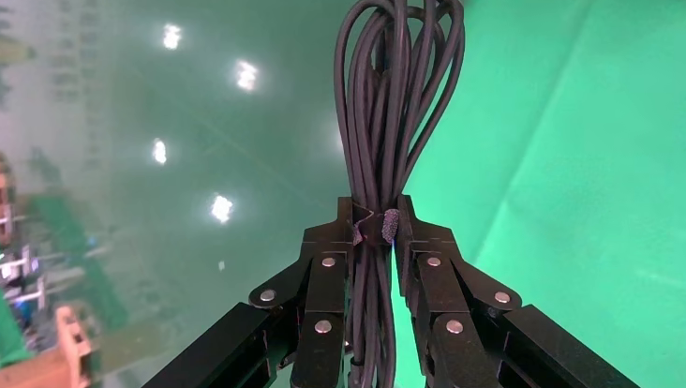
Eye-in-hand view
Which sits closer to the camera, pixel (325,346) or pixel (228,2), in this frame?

Pixel (325,346).

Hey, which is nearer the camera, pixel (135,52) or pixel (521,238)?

Pixel (521,238).

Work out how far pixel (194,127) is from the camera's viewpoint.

About 0.693 m.

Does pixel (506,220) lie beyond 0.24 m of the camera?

Yes.

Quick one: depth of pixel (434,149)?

About 0.414 m.

